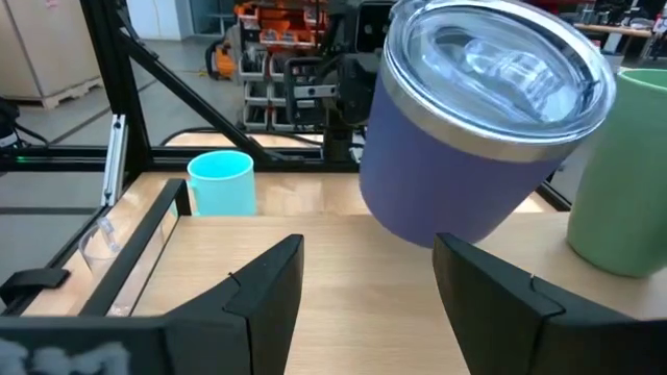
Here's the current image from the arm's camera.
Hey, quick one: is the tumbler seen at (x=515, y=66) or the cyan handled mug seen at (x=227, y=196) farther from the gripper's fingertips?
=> cyan handled mug
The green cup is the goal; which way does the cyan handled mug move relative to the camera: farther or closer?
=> closer
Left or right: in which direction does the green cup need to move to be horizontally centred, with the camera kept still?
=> left
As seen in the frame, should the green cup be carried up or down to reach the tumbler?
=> up
